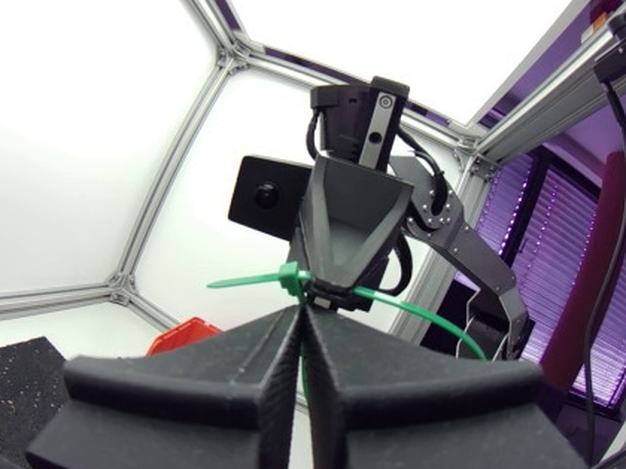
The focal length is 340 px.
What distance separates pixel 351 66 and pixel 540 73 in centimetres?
175.0

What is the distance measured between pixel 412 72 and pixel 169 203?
688 mm

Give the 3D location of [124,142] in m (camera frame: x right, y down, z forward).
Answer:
(-0.425, -0.206, 0.658)

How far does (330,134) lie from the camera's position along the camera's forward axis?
0.815 feet

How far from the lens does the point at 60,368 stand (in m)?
0.425

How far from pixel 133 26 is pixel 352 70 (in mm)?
492

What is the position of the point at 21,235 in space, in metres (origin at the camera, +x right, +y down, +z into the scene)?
(-0.556, 0.009, 0.469)

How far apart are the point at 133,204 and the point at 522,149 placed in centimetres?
94.2

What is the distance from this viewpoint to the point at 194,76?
772 millimetres

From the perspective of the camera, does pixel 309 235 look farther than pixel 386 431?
Yes

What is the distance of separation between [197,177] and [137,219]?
203 millimetres

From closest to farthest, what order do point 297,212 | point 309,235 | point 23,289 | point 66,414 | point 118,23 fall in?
point 66,414 < point 309,235 < point 297,212 < point 118,23 < point 23,289

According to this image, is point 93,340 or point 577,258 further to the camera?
point 577,258

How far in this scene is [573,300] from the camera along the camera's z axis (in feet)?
6.099

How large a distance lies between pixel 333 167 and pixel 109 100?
0.620 meters

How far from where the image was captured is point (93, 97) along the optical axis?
506 mm

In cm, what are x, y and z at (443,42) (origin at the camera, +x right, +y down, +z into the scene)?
(22.5, -32.4, 47.8)

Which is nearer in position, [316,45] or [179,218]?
[316,45]

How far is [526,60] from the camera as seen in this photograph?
40.0 centimetres

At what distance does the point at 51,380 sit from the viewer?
0.385m

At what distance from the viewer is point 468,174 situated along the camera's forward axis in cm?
75.1

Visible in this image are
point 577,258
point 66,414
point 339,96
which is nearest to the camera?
point 66,414

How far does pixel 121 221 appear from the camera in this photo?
77.7 centimetres
